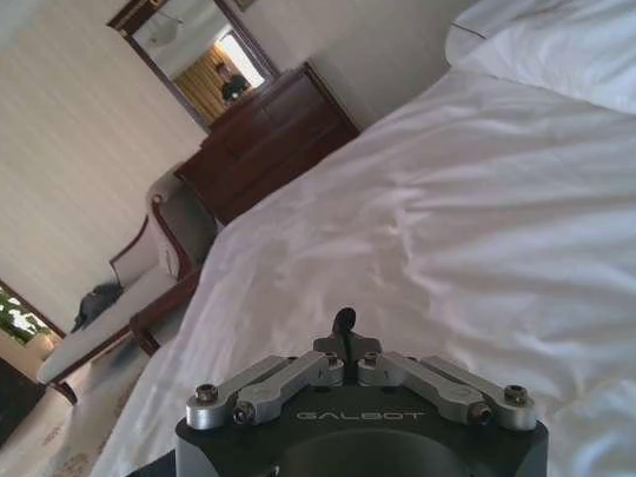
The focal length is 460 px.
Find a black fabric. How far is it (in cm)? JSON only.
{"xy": [106, 295], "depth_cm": 375.2}
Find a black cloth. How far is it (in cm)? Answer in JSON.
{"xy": [231, 90], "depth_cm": 333.3}
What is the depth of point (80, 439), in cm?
297.4
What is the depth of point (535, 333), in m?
0.457
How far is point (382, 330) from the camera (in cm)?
61.1
